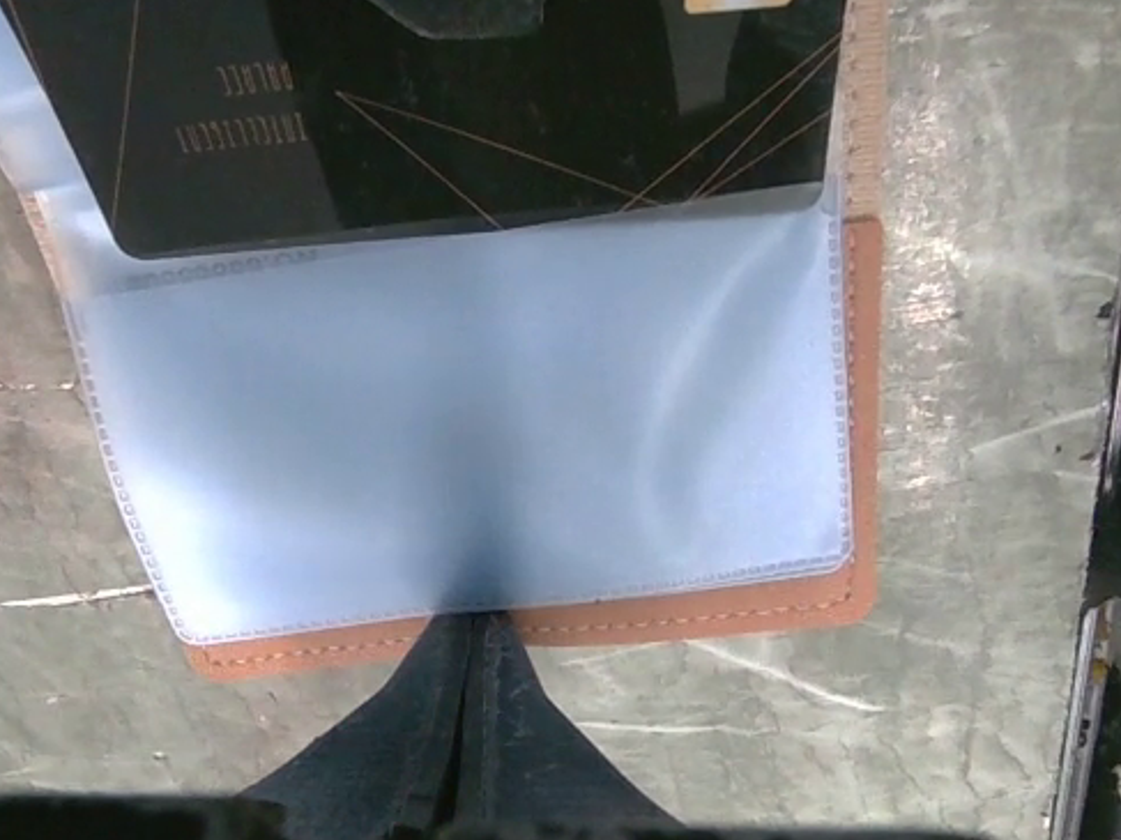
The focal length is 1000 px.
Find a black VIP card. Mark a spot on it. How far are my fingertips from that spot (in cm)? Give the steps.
Where the fingertips would meet: pixel (479, 631), depth ≈ 14.9 cm
Black VIP card: pixel (275, 123), depth ≈ 10.9 cm
Ahead = object depth − fingertip depth = 10.9 − 14.9 = -4.0 cm
Right of the fingertips ≈ -2.1 cm
Down from the fingertips ≈ -6.0 cm
Straight-line distance = √(ahead² + right² + down²) = √((-4.0)² + (-2.1)² + (-6.0)²) = 7.5 cm
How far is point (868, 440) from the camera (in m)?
0.135
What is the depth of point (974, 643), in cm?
15.4
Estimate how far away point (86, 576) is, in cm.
15.3
